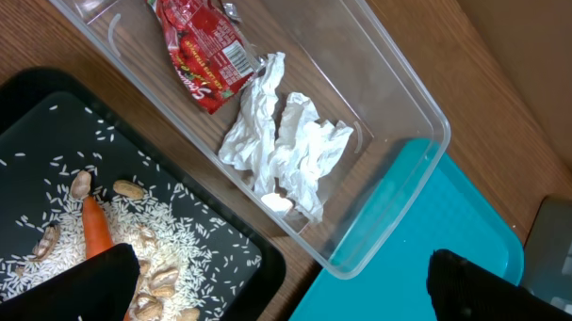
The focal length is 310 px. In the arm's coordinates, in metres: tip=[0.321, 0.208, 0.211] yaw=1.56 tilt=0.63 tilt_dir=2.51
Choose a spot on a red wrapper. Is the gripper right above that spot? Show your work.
Red wrapper: pixel (205, 47)
Spot straight below the gripper: (193, 195)
Error right in the image ≈ 0.005 m
Error up in the image ≈ 0.138 m
Image right, in the arm's axes = (cos(yaw), sin(yaw)) = (cos(1.56), sin(1.56)) = (0.011, 1.000)
Image up, in the arm's axes = (-sin(yaw), cos(yaw)) = (-1.000, 0.011)
Move = error right * image right + error up * image up = 0.005 * (0.011, 1.000) + 0.138 * (-1.000, 0.011) = (-0.138, 0.007) m
Goal = tip + move = (0.321, 0.208) + (-0.138, 0.007) = (0.183, 0.215) m
Distance to move = sqrt((-0.138)^2 + 0.007^2) = 0.138 m
Lined up (within 0.02 m)? 0.138 >= 0.02, so no
